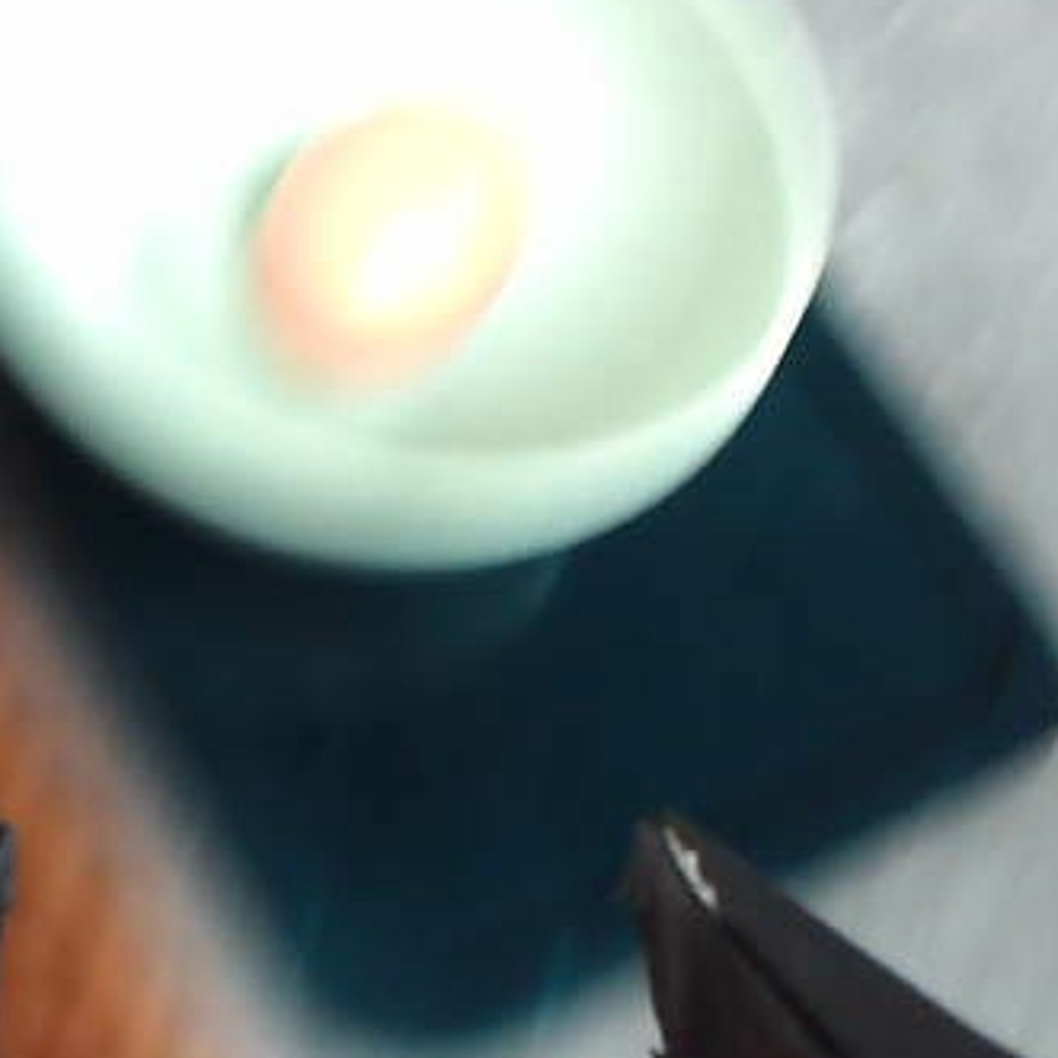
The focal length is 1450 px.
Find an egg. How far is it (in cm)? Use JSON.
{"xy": [394, 222], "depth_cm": 26.4}
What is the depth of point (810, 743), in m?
0.269
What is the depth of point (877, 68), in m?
0.333
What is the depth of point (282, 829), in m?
0.245
